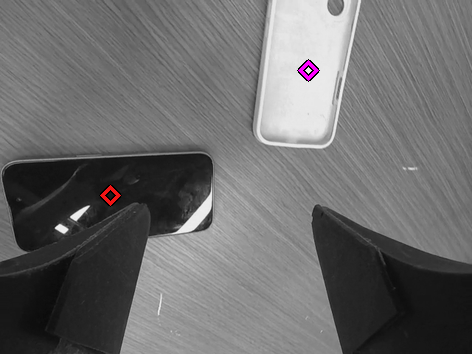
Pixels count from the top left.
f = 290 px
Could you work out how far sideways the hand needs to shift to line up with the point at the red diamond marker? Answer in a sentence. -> The lateral shift required before the jaws line up with the point at the red diamond marker is 9.1 cm to the left.
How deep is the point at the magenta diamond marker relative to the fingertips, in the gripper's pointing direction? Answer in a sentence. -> The approach-axis offset between the TCP and the point at the magenta diamond marker is 14.3 cm.
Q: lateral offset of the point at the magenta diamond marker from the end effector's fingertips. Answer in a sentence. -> The lateral offset of the point at the magenta diamond marker from the gripper fingertips is 6.5 cm to the right.
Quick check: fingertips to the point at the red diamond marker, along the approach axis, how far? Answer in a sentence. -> Only counting the approach direction, the point at the red diamond marker is forward of the fingertip plane by 4.9 cm.
